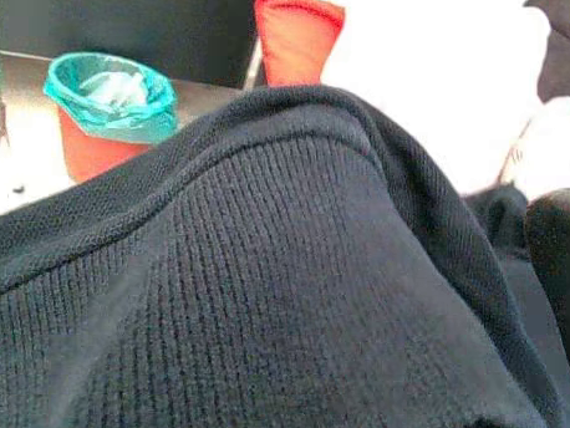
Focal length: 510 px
In this image, the depth of the point at <498, 36> is roughly 77.9 cm.
The real-world distance between the point at <555, 199> and the ribbed black knit cuff seen at <239, 310> is approximately 6.2 cm.
The depth at the ribbed black knit cuff seen at <239, 310> is 6.1 cm.
From where the picture was taken, the point at <326, 269> is about 6.4 cm away.
The direct distance between the point at <326, 269> and the point at <258, 157> works out to 2.1 cm.
The point at <416, 213> lies at roughly 9.6 cm from the camera.
Comparing the point at <183, 315> with the point at <555, 199>, the nearer to the camera is the point at <183, 315>.
From where the picture was taken, the point at <258, 157> is about 7.4 cm away.
